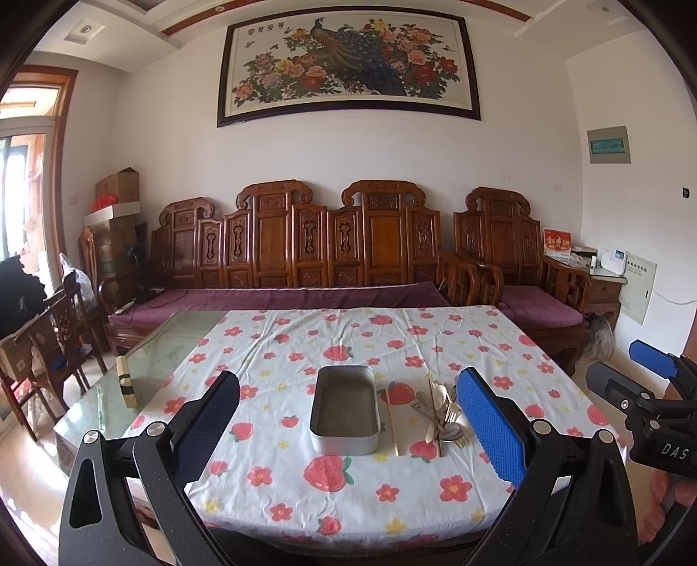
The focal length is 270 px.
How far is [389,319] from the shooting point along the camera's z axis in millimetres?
927

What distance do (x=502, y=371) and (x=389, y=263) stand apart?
43.35 inches

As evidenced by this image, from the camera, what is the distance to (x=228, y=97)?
4.449ft

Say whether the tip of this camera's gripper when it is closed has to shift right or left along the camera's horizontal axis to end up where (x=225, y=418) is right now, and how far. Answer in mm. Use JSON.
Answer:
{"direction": "left", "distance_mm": 51}

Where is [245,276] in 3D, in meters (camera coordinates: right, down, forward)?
(-0.666, -0.129, 1.658)

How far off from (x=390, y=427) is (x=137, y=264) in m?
1.864

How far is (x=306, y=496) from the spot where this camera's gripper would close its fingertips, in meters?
0.348

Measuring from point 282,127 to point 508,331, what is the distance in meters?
1.708

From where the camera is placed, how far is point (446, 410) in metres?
0.497

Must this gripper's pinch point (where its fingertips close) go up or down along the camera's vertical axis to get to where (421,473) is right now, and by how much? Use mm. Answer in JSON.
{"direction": "down", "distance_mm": 260}

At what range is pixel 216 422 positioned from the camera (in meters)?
0.087

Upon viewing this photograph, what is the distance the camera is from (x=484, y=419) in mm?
84

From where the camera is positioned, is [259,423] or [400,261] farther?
[400,261]

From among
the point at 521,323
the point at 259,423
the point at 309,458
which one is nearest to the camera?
the point at 309,458

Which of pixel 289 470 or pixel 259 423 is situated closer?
pixel 289 470

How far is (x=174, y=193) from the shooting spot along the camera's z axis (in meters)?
1.608

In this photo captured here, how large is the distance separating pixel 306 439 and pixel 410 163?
1.619 m

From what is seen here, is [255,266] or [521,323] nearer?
[521,323]

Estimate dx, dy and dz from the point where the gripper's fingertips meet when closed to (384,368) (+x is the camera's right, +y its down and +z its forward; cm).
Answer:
(9.2, 14.8, 52.9)

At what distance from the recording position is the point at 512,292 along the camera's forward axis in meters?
1.384

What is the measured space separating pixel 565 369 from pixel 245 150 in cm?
245.3

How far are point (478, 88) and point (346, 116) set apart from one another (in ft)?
3.245

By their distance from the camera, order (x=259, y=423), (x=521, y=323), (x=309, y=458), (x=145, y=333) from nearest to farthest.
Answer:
(x=309, y=458), (x=259, y=423), (x=521, y=323), (x=145, y=333)

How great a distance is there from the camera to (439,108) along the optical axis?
1364 millimetres

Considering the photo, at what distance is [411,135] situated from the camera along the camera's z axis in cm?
145.9

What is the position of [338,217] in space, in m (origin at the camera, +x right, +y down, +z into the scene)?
(-0.058, -0.483, 1.601)

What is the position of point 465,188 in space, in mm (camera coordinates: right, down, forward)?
(771, -714, 1549)
